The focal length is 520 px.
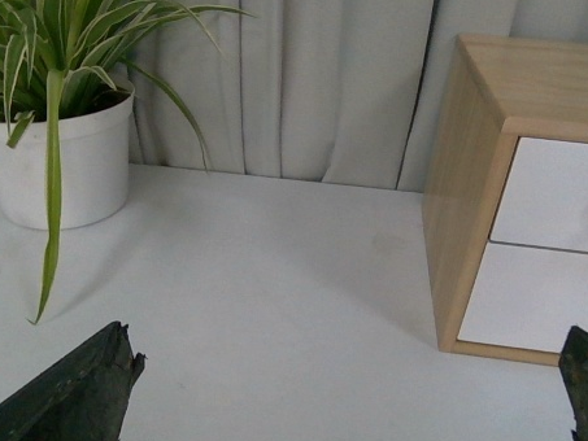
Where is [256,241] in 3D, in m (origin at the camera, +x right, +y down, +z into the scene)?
(-0.043, 0.025, 0.594)

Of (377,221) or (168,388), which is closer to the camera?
(168,388)

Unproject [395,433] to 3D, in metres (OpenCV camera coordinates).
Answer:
(0.075, 0.159, 0.377)

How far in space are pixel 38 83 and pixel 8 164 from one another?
0.325 feet

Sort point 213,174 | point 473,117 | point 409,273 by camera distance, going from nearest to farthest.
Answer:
point 473,117
point 409,273
point 213,174

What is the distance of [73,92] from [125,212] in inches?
6.37

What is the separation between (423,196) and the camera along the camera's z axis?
663mm

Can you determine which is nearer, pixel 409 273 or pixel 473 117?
pixel 473 117

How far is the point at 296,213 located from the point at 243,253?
10.8cm

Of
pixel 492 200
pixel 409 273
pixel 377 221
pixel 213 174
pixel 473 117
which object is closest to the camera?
pixel 492 200

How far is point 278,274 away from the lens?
21.45 inches

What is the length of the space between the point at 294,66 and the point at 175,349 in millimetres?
374

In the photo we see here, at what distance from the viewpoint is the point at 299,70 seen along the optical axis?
644 mm

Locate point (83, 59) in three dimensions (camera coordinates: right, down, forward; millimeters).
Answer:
(-205, -157, 509)

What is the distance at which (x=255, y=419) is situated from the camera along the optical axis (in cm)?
38.3

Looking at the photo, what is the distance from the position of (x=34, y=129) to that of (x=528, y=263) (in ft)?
1.509

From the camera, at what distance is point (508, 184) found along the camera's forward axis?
362 mm

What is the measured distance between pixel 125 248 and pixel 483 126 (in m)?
0.388

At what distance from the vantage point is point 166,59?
2.152 feet

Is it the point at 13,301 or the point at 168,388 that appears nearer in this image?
the point at 168,388

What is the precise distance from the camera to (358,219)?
64.5 cm

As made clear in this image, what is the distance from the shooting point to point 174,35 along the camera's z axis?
24.97 inches

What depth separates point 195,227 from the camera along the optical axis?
2.019 ft
